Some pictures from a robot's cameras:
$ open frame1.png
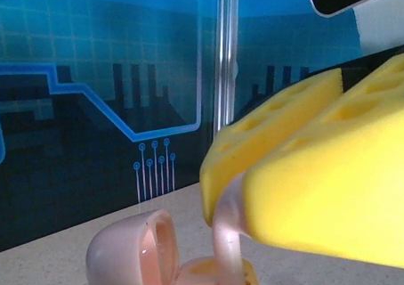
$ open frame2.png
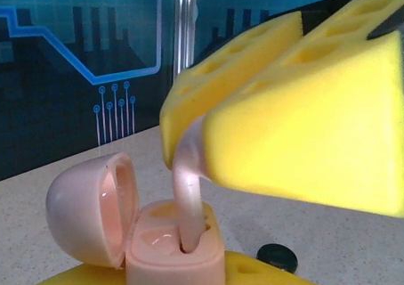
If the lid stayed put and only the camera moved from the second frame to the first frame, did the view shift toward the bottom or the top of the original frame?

The top.

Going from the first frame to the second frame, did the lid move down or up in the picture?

Up.

